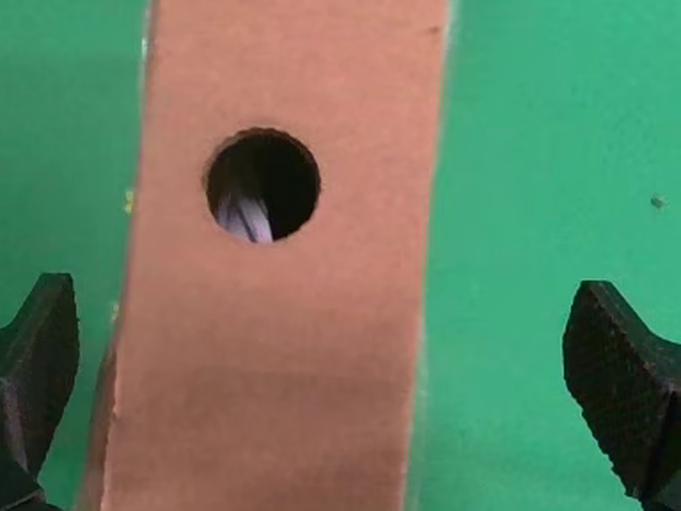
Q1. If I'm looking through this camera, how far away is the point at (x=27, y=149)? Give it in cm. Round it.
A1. 36 cm

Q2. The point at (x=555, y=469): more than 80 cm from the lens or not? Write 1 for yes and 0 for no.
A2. 0

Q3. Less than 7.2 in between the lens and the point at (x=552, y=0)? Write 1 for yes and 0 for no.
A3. 0

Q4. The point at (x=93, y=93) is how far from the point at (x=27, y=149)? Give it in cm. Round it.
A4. 4 cm

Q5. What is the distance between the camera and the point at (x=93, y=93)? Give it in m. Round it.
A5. 0.37 m

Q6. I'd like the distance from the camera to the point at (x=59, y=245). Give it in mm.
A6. 361 mm

